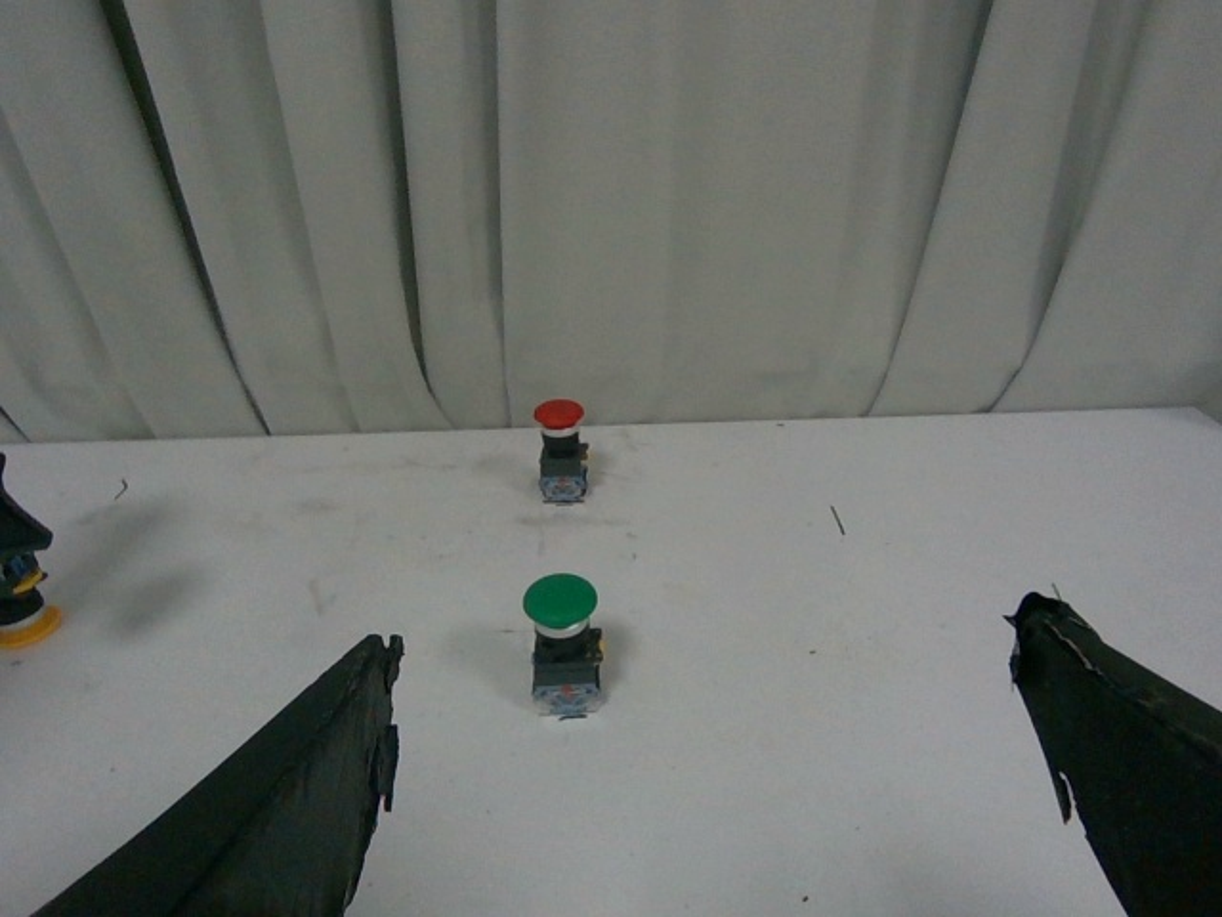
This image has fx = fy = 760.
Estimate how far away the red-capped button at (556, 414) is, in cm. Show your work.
True span: about 3.7 cm
Endpoints: (533, 414), (583, 414)
Apparent span = 583 - 533 = 50 px
Distance from the camera = focal length * true span / apparent span = 760 * 3.7 / 50 = 56.2 cm
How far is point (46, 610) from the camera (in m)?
0.493
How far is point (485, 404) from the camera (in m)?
0.697
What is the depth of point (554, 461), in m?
0.587
